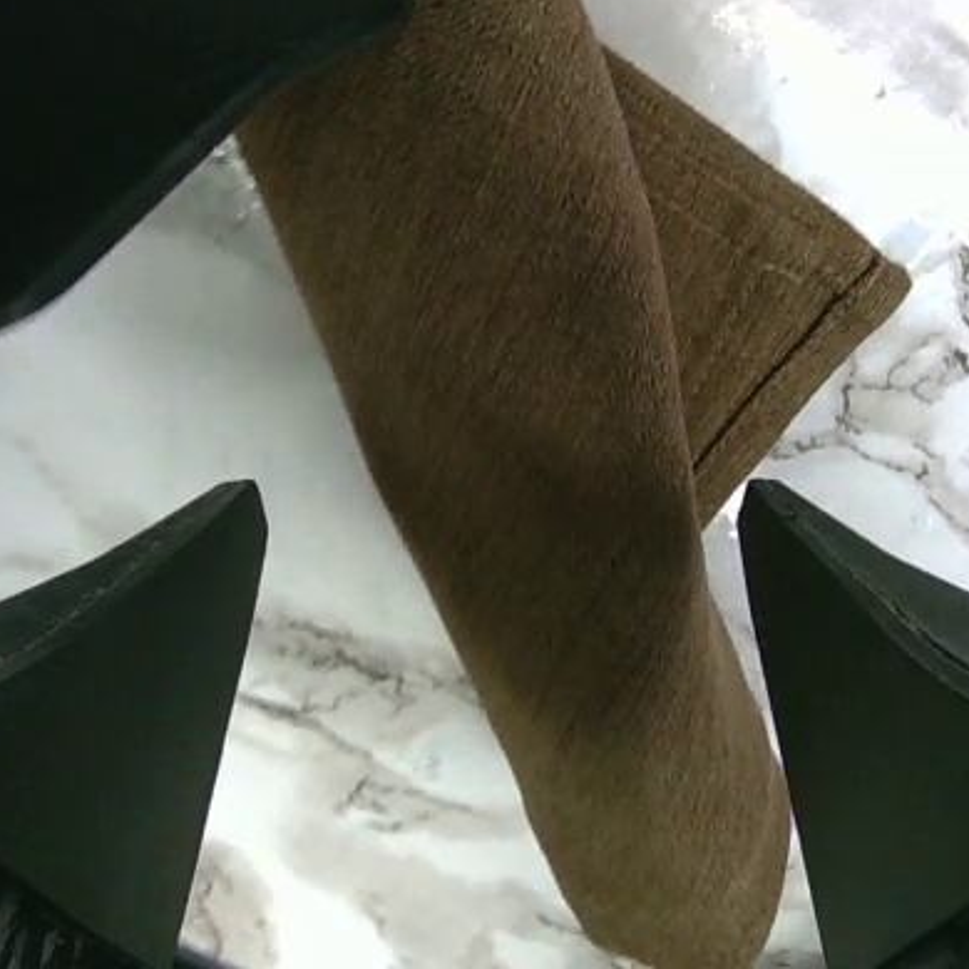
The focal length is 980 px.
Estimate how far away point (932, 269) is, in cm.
17.6
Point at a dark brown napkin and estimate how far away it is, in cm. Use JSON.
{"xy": [577, 309], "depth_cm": 13.6}
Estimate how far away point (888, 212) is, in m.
0.171
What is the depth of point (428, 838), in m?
0.229
